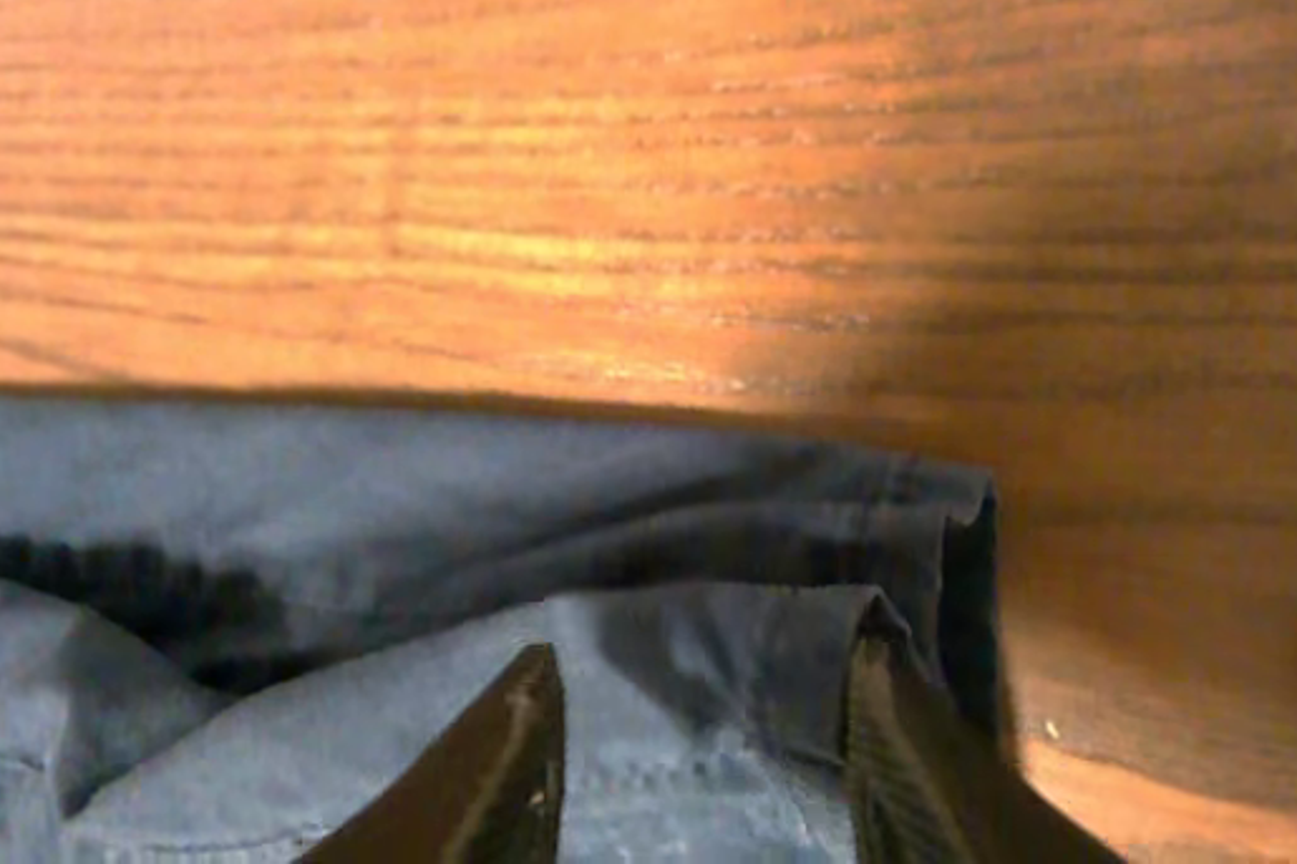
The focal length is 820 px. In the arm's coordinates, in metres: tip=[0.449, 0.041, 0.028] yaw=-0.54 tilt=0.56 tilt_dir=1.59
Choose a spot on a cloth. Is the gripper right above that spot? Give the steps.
Cloth: pixel (227, 588)
Going straight down, the gripper lands at: (735, 669)
Error right in the image ≈ -0.108 m
Error up in the image ≈ 0.001 m
Image right, in the arm's axes = (cos(yaw), sin(yaw)) = (cos(-0.54), sin(-0.54)) = (0.858, -0.514)
Image up, in the arm's axes = (-sin(yaw), cos(yaw)) = (0.514, 0.858)
Move = error right × image right + error up × image up = -0.108 × (0.858, -0.514) + 0.001 × (0.514, 0.858) = (-0.092, 0.056) m
Goal = tip + move = (0.449, 0.041) + (-0.092, 0.056) = (0.357, 0.097) m
Length of the move = √((-0.092)² + 0.056²) = 0.108 m
Lined up (within 0.02 m)? 0.108 ≥ 0.02, so no
